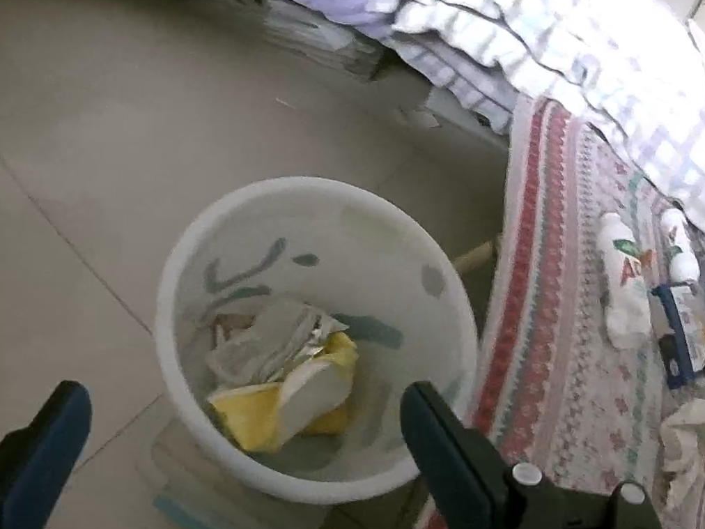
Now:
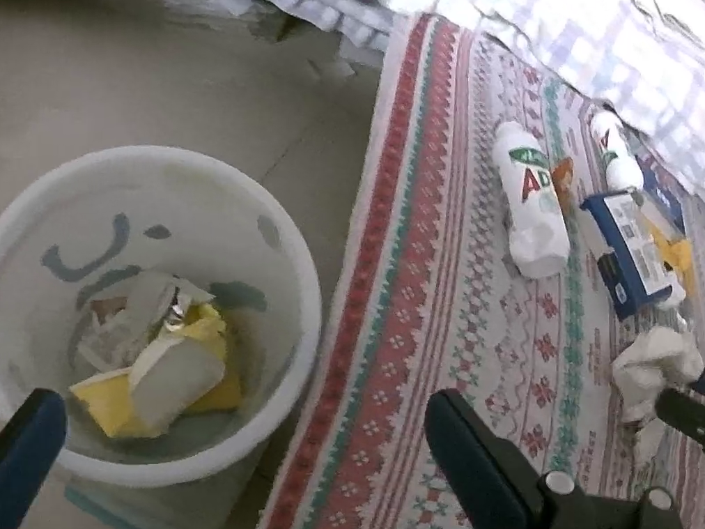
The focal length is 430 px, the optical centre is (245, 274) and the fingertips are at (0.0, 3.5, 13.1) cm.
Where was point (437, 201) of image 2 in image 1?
[558, 275]
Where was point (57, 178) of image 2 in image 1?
[246, 198]
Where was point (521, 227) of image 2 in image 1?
[617, 306]
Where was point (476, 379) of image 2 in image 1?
[578, 424]
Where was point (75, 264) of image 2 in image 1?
[222, 277]
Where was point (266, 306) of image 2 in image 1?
[400, 344]
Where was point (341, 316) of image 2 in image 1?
[490, 364]
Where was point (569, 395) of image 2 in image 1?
[633, 445]
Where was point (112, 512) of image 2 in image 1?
[204, 522]
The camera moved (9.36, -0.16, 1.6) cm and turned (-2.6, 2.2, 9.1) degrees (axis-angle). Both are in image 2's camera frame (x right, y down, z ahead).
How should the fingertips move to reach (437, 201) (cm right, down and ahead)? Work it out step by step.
Same point in image 1: (558, 275)
Lens distortion: too large to triangulate
Depth by eye ≈ 23.6 cm
Right of the camera ≈ 11.5 cm
Down from the camera ≈ -4.3 cm
From the fingertips = (right, down, depth) - fingertips = (11.5, -4.3, 23.6) - (0.0, 3.5, 13.1) = (11.5, -7.8, 10.5) cm
If I closed now, would that point be between the fingertips? no
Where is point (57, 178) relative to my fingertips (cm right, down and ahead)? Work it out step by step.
Same point in image 1: (246, 198)
Lens distortion: too large to triangulate
Depth by eye ≈ 22.3 cm
Right of the camera ≈ -10.7 cm
Down from the camera ≈ -5.4 cm
From the fingertips = (right, down, depth) - fingertips = (-10.7, -5.4, 22.3) - (0.0, 3.5, 13.1) = (-10.7, -8.9, 9.2) cm
If I closed now, would that point be between the fingertips? no
